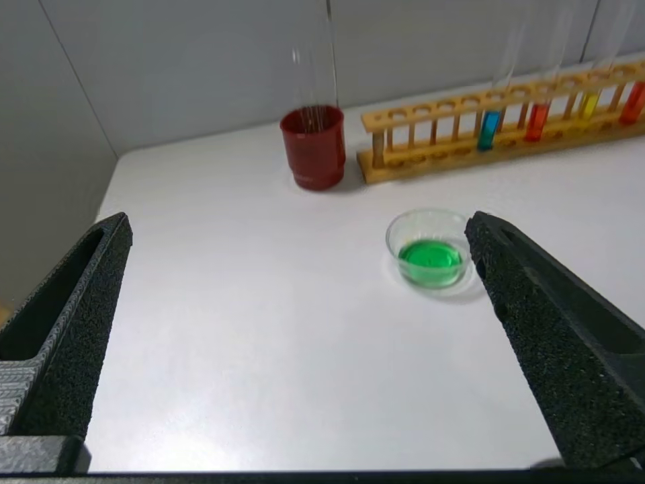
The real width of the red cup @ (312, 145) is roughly 72 millimetres.
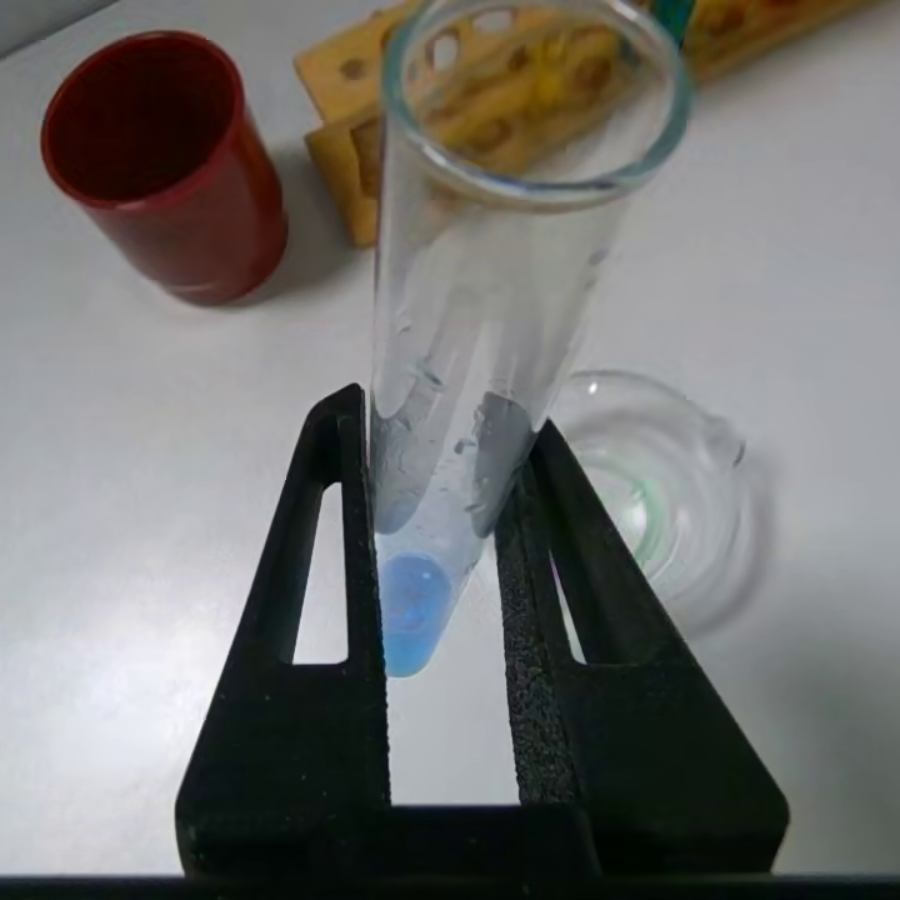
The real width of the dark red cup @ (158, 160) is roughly 72 millimetres.
